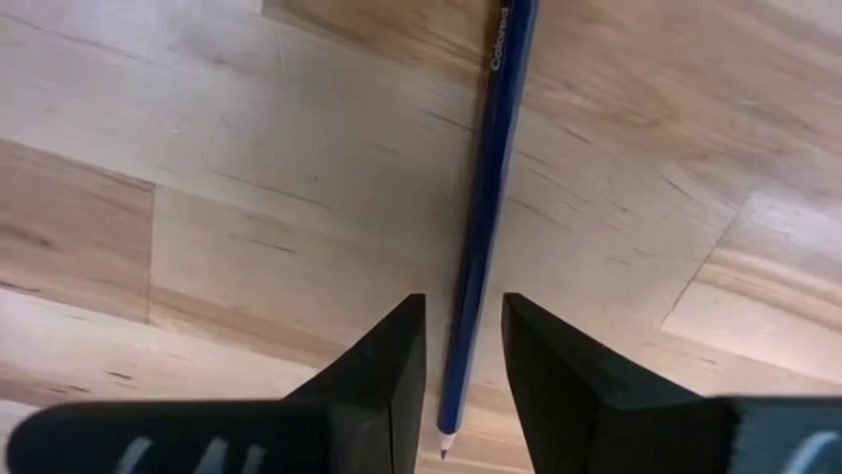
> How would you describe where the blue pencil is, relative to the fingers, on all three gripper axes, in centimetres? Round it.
right by 1, up by 7 and back by 0
